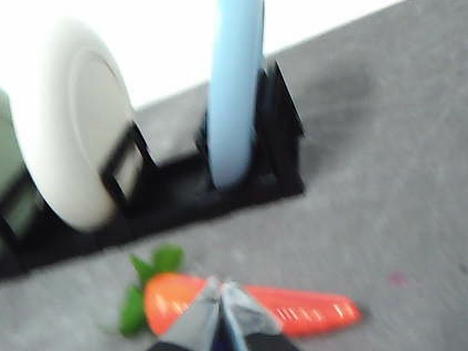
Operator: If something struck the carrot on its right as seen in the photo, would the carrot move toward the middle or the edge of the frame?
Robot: the middle
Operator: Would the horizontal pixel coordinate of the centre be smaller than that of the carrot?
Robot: yes
